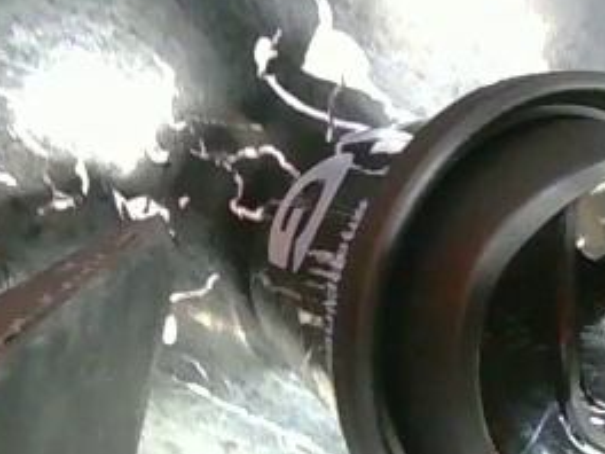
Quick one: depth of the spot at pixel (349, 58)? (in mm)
234 millimetres
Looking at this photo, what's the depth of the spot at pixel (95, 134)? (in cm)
21.3 centimetres
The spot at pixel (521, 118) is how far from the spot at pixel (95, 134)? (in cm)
10.9 centimetres
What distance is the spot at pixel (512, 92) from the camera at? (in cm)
14.1 centimetres
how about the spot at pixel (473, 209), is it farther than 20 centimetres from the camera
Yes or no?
no
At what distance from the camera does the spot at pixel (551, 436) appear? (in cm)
13.9 centimetres
